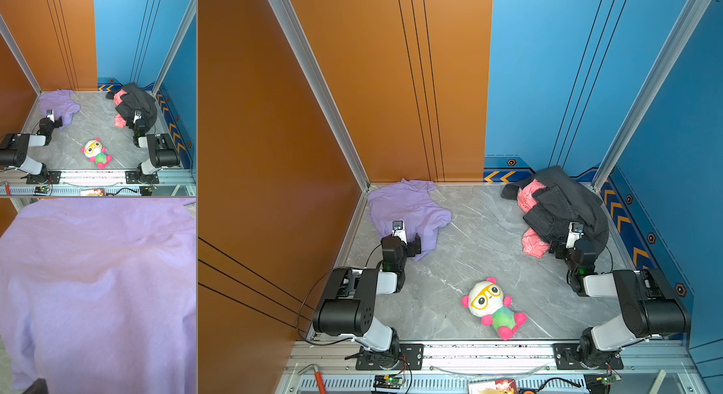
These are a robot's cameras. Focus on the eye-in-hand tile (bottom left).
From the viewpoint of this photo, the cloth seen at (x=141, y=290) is fifteen centimetres away.
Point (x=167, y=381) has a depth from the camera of eleven centimetres.
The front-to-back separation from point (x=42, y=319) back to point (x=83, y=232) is sixteen centimetres.
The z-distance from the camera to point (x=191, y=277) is eighteen centimetres.
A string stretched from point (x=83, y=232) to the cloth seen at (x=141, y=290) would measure twenty centimetres.
